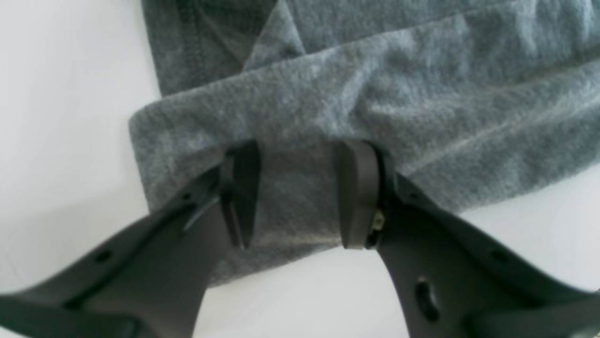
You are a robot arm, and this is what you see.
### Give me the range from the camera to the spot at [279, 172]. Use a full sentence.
The distance between the lens and the spot at [279, 172] is 10.5 cm.

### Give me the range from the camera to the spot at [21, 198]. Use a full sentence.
The distance between the lens and the spot at [21, 198] is 11.3 cm.

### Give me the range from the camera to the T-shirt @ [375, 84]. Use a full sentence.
The distance between the lens and the T-shirt @ [375, 84] is 10.0 cm.

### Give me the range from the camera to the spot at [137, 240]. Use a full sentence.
The distance between the lens and the spot at [137, 240] is 6.1 cm.

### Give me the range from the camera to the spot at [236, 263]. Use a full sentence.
The distance between the lens and the spot at [236, 263] is 11.1 cm.

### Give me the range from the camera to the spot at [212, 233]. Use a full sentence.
The distance between the lens and the spot at [212, 233] is 8.1 cm.

